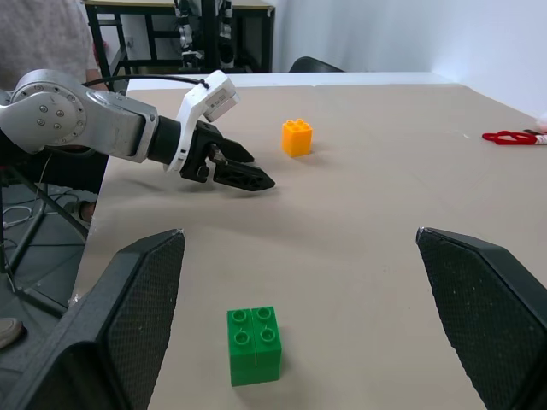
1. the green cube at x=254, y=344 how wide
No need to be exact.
Approximately 3 cm.
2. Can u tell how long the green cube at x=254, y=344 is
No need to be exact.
Approximately 5 cm.
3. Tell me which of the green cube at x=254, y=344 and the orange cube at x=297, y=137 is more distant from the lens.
The orange cube.
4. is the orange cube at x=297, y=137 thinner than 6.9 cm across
Yes.
